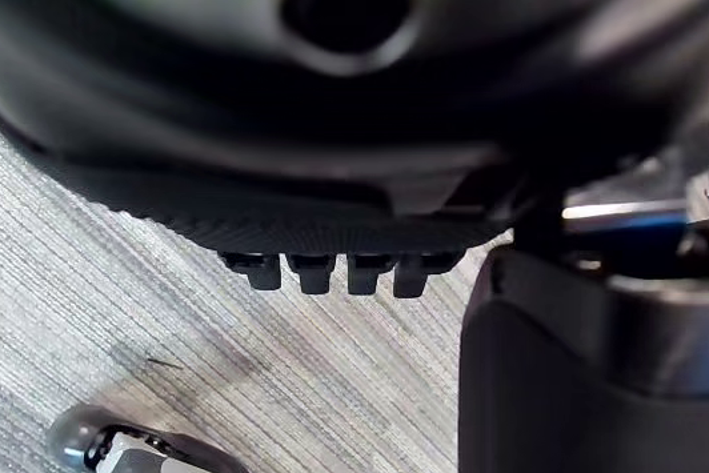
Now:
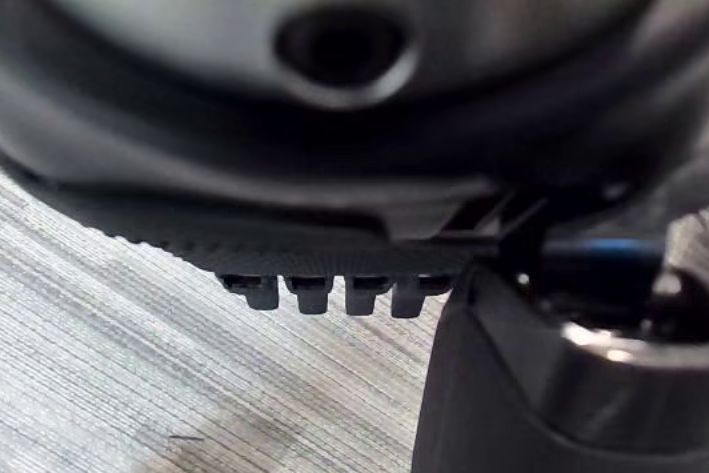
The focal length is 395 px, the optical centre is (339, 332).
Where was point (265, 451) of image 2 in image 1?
[243, 391]
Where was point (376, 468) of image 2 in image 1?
[347, 427]
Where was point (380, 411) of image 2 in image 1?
[361, 372]
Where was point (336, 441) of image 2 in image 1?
[314, 394]
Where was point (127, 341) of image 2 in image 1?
[113, 247]
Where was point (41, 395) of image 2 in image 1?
[11, 288]
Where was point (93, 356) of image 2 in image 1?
[73, 256]
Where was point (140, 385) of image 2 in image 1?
[122, 299]
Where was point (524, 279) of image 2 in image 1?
moved
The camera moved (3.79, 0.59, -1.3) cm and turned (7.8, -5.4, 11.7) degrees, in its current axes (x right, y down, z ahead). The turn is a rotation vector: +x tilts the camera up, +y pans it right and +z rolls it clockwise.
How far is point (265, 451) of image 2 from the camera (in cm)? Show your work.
Same point in image 1: (243, 391)
Lens distortion: small
With the camera's turn undone = (243, 391) rotated by (-7.8, 5.4, -11.7) degrees = (299, 461)
Shift in x = 299 − 265 = 34 px
Pixels from centre = 299 − 339 = -40 px
Depth = (focal length × move right − pixels from centre × move ahead) ÷ shift = (395 × 3.79 − (-40) × (-1.3)) ÷ 34 = (1497.05 − 52) ÷ 34 = 1445.05 ÷ 34 = 42.5 cm
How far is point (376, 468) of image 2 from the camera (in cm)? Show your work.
Same point in image 1: (347, 427)
Lens distortion: small
With the camera's turn undone = (347, 427) rotated by (-7.8, 5.4, -11.7) degrees = (411, 479)
Shift in x = 411 − 376 = 35 px
Pixels from centre = 411 − 339 = 72 px
Depth = (focal length × move right − pixels from centre × move ahead) ÷ shift = (395 × 3.79 − 72 × (-1.3)) ÷ 35 = (1497.05 − (-93.6)) ÷ 35 = 1590.65 ÷ 35 = 45.4 cm
